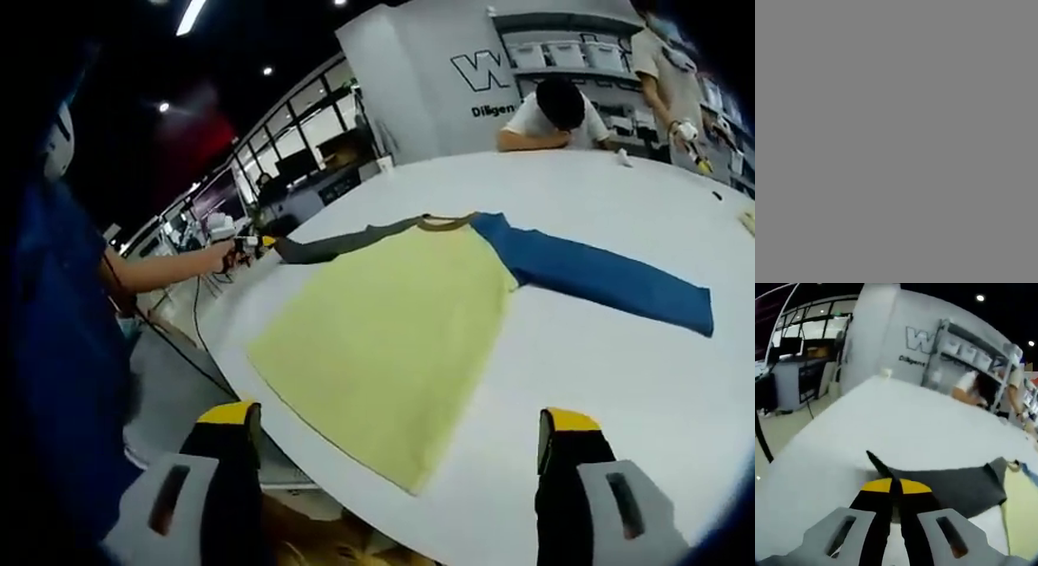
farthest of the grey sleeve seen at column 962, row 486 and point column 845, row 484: the grey sleeve seen at column 962, row 486
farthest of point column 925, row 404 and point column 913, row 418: point column 925, row 404
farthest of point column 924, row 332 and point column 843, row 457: point column 924, row 332
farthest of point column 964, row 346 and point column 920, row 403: point column 964, row 346
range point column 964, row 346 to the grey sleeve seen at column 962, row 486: 89 inches
